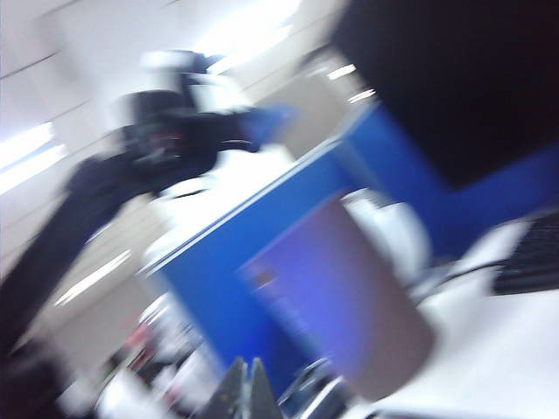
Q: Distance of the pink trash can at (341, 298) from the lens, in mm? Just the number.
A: 521
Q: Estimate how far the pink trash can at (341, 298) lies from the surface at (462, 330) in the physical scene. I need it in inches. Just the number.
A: 7
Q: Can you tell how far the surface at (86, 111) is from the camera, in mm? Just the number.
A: 2691
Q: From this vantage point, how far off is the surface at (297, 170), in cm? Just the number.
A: 103
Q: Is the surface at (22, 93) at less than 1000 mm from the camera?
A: Nope
